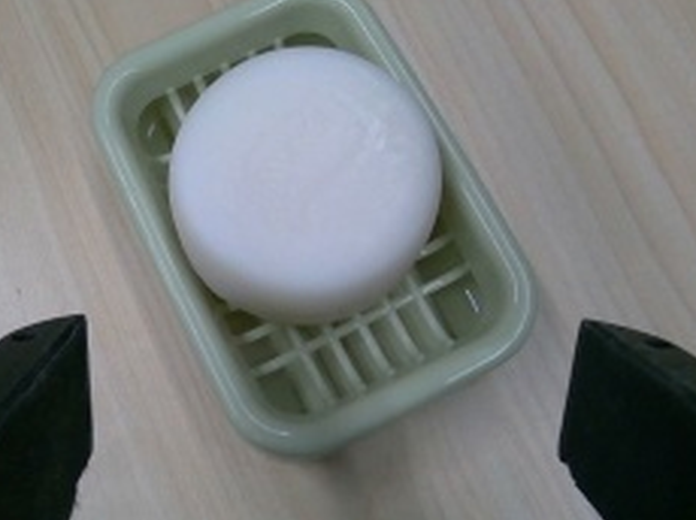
(1) I need the length of the pale green soap dish. Give it in centimeters. Number only.
Solution: 11.9
(2) Depth reading at the white soap bar, in centimeters? Number only.
Solution: 15.1
(3) With the gripper opened to 3 cm, will the white soap bar fit between the fingers? True or false?
Solution: False.
(4) What's the actual width across the pale green soap dish, in centimeters? Number only.
Solution: 8.4
